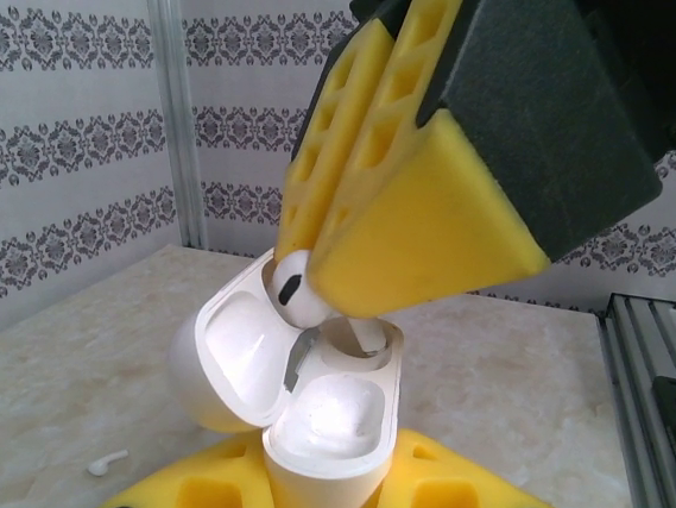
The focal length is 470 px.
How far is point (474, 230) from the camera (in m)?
0.076
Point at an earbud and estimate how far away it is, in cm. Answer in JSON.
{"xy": [299, 306], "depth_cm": 9.2}
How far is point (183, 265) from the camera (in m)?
0.781
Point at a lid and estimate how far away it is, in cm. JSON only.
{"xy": [231, 351], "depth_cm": 7.7}
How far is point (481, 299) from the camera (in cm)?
66.4
